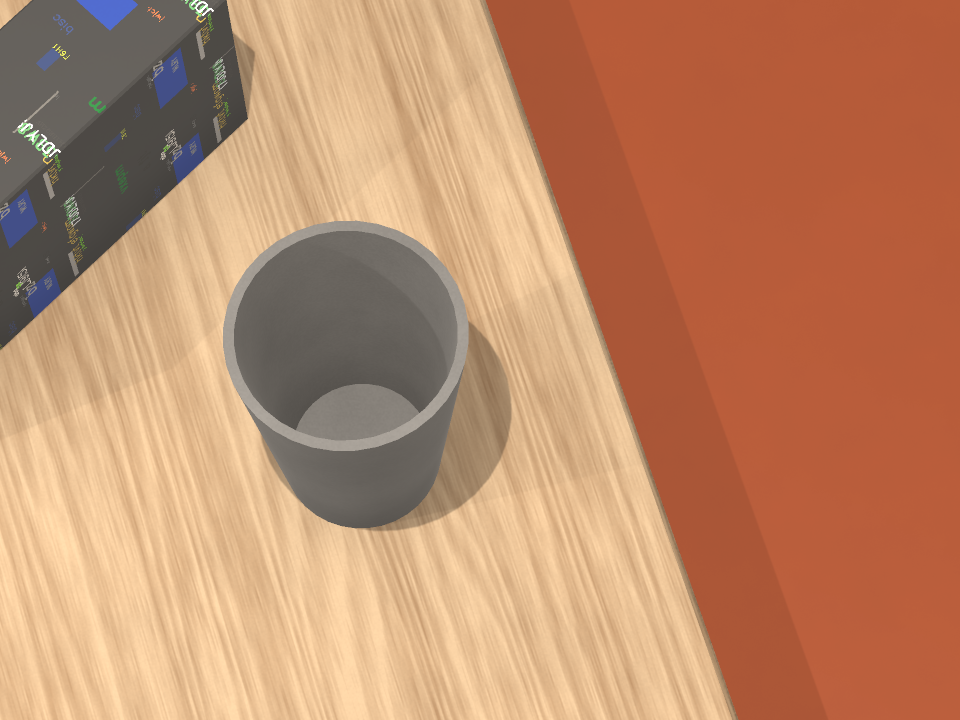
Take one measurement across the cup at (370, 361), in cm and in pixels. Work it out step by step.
Actual size ~ 6.5 cm
Edge pixels: (257, 425), (465, 308)
Size in the image = sqrt((465 - 257)**2 + (425 - 308)**2) = 239 px
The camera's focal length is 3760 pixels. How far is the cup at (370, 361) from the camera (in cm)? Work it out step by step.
Depth = focal length * actual size / size in the image = 3760 * 6.5 / 239 = 102.3 cm
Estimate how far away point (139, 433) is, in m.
1.112
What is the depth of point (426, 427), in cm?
101.4
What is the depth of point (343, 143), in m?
1.144
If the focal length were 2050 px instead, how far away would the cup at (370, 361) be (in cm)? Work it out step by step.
Depth = focal length * actual size / size in the image = 2050 * 6.5 / 239 = 55.8 cm
